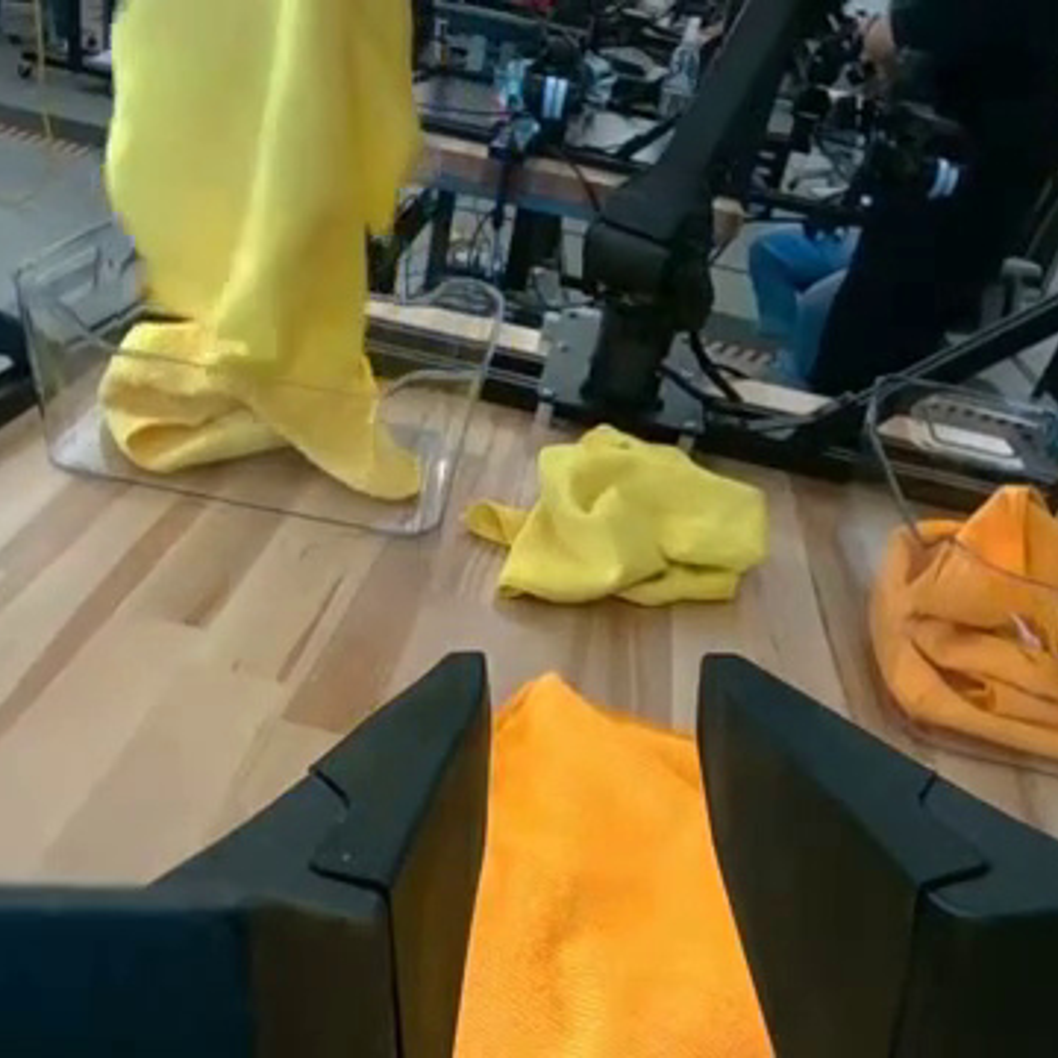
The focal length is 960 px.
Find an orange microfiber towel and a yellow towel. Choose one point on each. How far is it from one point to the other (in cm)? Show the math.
Orange microfiber towel: at (977, 636), depth ~ 48.7 cm
Yellow towel: at (639, 530), depth ~ 52.9 cm
Difference across the image ~ 17.7 cm
Depth difference = 52.9 - 48.7 = 4.2 cm
Distance = sqrt(difference across the image**2 + depth difference**2) = sqrt(17.7**2 + 4.2**2) = 18.2 cm
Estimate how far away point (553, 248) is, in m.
2.101
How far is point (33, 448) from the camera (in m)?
0.552
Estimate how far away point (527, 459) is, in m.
0.661
